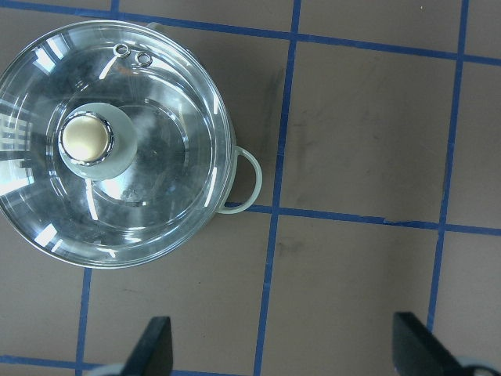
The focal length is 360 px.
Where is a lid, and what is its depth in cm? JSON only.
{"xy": [157, 197], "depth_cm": 41.7}
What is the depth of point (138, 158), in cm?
40.9
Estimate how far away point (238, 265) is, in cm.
49.9
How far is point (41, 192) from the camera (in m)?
0.38
